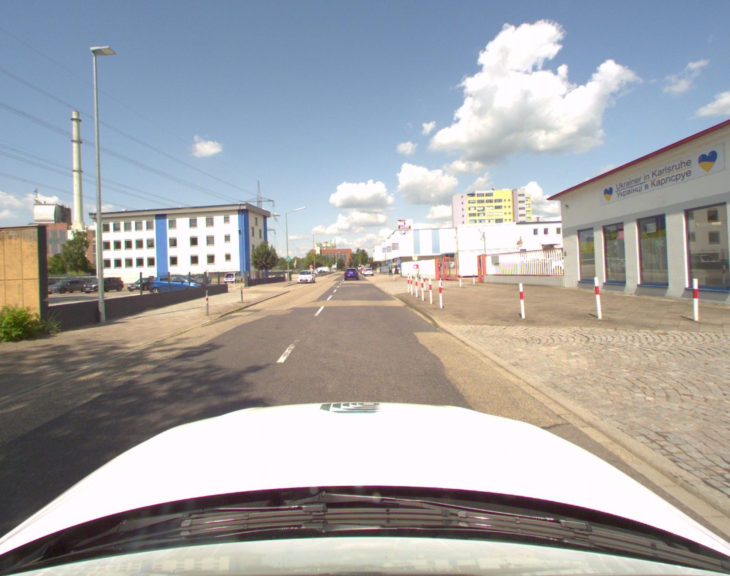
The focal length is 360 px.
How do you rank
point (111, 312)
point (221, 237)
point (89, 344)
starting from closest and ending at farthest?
point (89, 344) < point (111, 312) < point (221, 237)

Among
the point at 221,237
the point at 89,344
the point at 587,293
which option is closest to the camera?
the point at 89,344

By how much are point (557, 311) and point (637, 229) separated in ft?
17.9

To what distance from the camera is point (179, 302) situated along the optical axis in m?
17.5

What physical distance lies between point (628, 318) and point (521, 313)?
7.66ft

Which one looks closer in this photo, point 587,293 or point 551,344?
point 551,344

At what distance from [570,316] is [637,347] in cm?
332

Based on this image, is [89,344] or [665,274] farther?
[665,274]

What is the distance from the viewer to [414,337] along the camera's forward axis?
340 inches

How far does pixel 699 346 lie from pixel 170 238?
6408 centimetres

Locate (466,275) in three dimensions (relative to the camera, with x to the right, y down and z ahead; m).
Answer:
(10.91, -1.44, 40.46)

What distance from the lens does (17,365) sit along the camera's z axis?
6828 millimetres

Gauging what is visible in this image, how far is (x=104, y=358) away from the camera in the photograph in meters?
7.40

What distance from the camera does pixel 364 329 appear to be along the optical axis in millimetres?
9638

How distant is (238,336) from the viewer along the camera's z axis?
30.1ft

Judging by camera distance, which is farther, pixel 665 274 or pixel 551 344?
pixel 665 274

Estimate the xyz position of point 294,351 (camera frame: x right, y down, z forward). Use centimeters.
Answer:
(-142, 122, 718)

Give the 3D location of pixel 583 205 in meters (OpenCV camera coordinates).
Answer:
(9.56, -3.64, 16.42)

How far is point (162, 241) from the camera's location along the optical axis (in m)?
57.7

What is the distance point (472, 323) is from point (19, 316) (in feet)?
36.7

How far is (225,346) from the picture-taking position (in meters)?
7.97

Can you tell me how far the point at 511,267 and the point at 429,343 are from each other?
57.0 ft

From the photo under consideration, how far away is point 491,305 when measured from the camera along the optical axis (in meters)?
13.1
